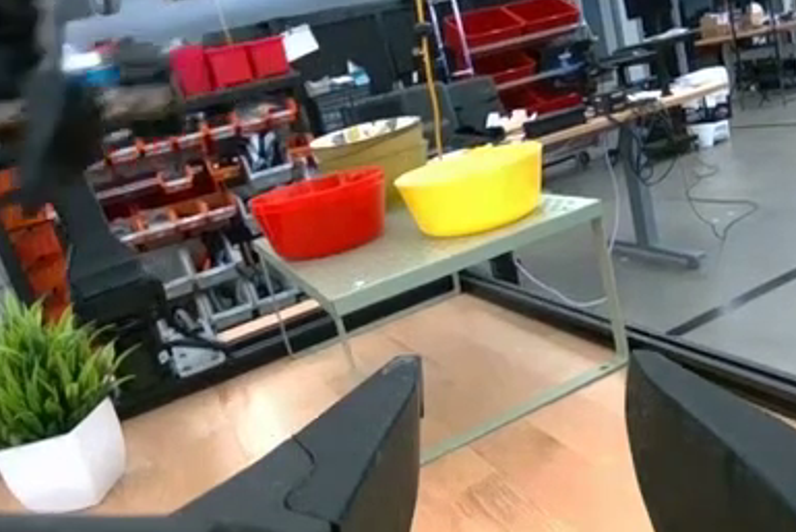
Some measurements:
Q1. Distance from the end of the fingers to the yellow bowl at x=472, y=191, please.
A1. 387mm.

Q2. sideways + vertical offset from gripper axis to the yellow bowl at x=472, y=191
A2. 2mm right, 69mm down.

